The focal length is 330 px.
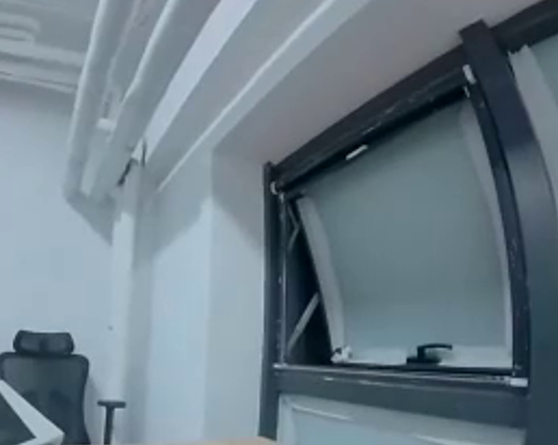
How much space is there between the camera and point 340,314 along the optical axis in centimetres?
141.5

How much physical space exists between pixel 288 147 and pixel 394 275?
2.134ft

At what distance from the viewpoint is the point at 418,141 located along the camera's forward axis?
3.865 ft

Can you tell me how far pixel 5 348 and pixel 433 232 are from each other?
219.3 cm

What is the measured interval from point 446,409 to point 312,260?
82.8 cm

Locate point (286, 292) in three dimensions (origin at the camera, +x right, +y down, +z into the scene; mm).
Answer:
(37, 278, 1350)

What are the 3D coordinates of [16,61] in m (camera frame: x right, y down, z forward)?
(-1.543, -1.219, 1.743)

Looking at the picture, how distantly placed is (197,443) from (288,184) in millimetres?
1068

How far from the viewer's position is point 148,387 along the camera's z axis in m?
1.500

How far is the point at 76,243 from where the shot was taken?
1906 mm

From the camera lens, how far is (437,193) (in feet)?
3.711

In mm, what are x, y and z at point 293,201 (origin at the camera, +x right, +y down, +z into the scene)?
(60, -88, 1514)

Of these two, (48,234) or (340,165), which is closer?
(340,165)

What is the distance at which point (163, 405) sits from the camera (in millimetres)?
1289

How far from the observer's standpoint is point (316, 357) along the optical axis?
1369mm

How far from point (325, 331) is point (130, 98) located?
1.300m

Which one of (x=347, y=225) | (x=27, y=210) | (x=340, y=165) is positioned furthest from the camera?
(x=27, y=210)

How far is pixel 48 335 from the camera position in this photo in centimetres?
143.1

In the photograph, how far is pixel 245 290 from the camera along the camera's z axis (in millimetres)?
1296

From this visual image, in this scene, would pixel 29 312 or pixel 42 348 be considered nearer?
pixel 42 348

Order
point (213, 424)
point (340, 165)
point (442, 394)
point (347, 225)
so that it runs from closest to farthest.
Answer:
point (442, 394), point (213, 424), point (340, 165), point (347, 225)

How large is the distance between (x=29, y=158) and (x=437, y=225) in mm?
2330

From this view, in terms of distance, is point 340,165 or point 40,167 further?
point 40,167
